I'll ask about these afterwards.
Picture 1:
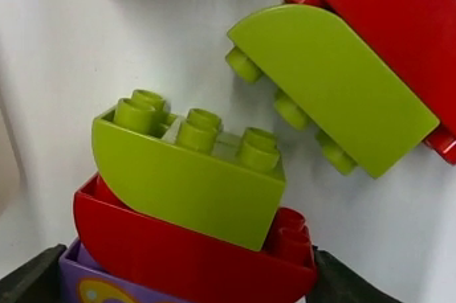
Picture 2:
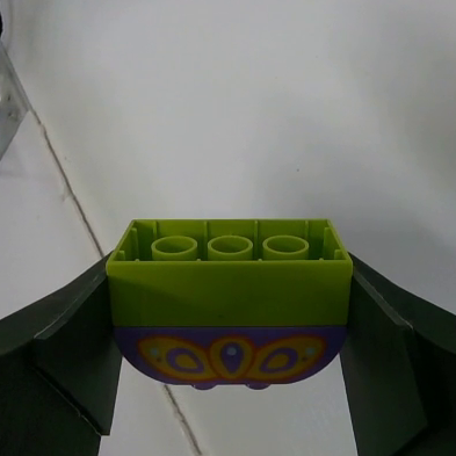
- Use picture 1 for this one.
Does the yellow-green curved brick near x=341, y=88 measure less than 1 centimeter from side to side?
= no
